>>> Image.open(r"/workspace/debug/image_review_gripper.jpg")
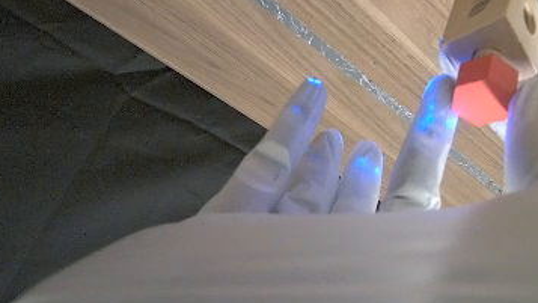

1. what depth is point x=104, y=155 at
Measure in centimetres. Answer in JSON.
{"result_cm": 52.2}
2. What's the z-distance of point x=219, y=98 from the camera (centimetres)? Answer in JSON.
{"result_cm": 57.0}
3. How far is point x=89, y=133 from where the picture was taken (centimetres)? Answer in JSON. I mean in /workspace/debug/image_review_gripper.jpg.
{"result_cm": 52.4}
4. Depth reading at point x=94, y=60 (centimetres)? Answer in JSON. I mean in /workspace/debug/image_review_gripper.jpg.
{"result_cm": 54.2}
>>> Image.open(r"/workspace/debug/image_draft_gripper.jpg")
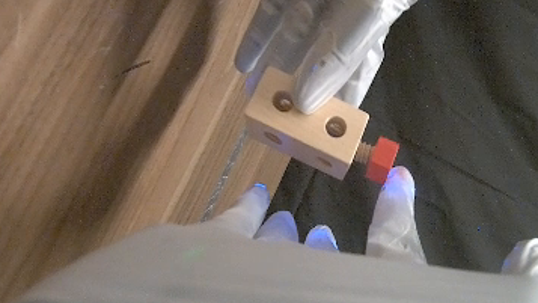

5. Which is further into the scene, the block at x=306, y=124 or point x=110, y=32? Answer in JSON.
{"result": "point x=110, y=32"}
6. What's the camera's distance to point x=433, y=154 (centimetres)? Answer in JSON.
{"result_cm": 62.5}
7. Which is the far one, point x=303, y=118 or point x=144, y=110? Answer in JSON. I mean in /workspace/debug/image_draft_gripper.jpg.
{"result": "point x=144, y=110"}
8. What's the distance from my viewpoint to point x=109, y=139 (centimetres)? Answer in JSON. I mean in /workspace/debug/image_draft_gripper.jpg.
{"result_cm": 23.9}
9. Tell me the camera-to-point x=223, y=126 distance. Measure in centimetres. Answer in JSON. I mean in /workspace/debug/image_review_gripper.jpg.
{"result_cm": 56.6}
